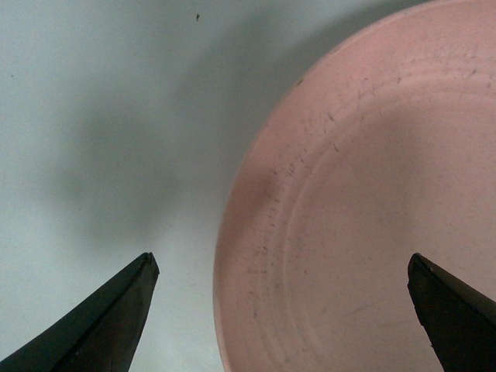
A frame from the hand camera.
> whats the distance to the pink plate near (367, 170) from the gripper fingers
Tell me briefly.
75 mm, roughly.
